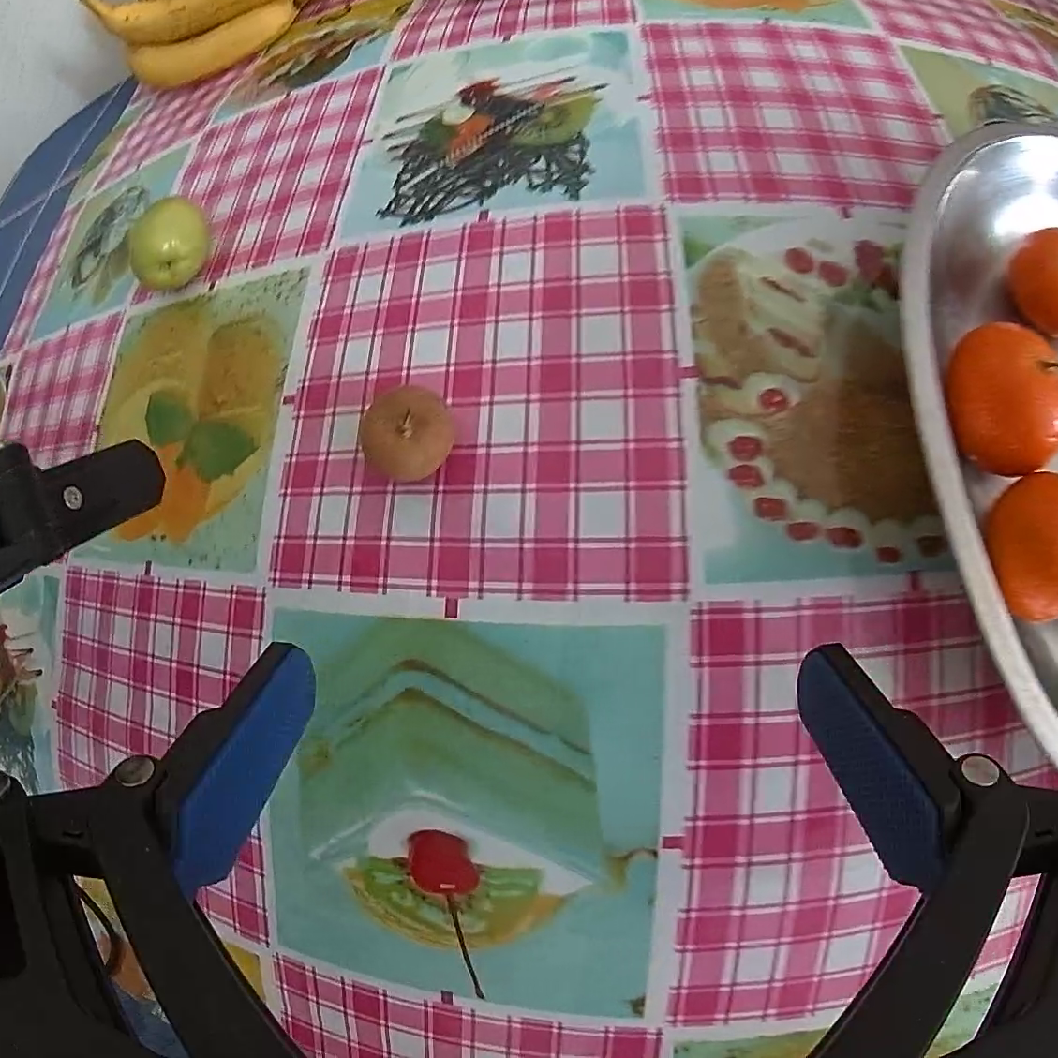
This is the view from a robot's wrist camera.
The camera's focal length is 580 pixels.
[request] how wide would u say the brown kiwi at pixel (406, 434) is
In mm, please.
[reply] 25 millimeters
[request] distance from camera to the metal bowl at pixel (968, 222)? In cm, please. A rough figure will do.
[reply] 13 centimeters
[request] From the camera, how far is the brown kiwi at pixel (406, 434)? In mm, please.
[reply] 142 millimeters
